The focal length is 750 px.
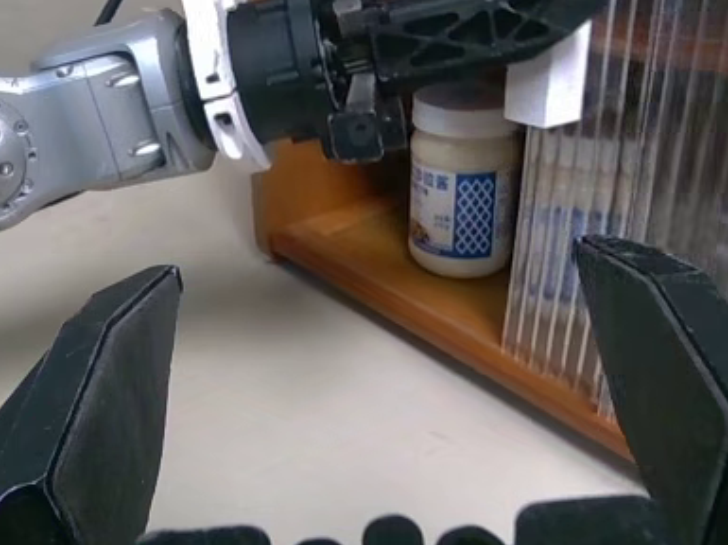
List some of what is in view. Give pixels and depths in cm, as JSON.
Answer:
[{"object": "white bottle", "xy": [464, 195], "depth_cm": 36.1}]

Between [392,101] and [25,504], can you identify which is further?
[392,101]

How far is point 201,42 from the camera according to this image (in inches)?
8.53

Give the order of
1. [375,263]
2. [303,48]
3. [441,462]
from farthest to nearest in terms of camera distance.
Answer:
[375,263] > [441,462] > [303,48]

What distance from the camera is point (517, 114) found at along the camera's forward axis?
260 mm

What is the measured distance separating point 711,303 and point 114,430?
0.221 feet

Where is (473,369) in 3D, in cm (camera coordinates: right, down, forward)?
(5.0, 4.4, 35.1)

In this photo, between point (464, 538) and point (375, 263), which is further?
point (375, 263)

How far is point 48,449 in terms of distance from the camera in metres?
0.068

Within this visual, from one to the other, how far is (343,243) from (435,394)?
123mm

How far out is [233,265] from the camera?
1.443 feet

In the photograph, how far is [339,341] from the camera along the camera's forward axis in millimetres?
370

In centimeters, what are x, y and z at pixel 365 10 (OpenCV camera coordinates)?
(0.1, -7.9, 22.0)

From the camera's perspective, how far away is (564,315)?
0.295 metres

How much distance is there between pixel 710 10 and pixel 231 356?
9.39 inches

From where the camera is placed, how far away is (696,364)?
0.078 m

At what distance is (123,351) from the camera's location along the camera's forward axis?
0.085 meters
